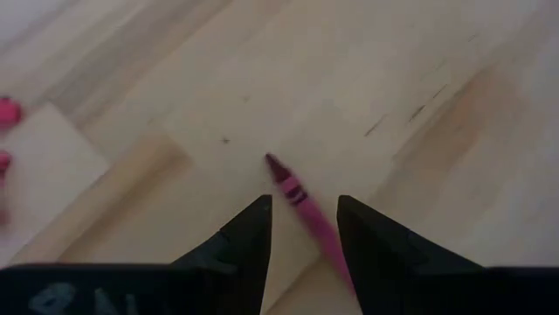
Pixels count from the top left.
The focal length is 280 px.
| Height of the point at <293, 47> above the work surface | 0 cm |
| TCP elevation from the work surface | 2 cm |
